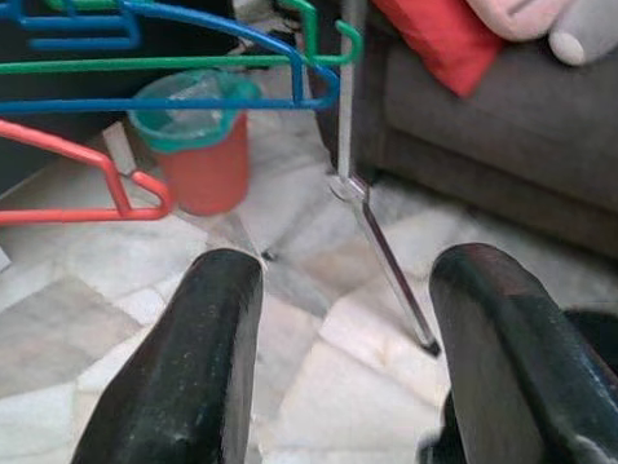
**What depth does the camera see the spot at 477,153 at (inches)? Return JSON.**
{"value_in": 40.3}

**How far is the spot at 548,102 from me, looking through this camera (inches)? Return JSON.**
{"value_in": 35.6}

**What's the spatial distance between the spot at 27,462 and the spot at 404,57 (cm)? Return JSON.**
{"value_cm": 97.7}

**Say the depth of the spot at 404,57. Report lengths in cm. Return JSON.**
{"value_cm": 100.0}

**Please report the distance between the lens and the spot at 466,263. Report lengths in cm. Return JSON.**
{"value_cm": 9.3}

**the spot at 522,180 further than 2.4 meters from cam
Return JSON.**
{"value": false}

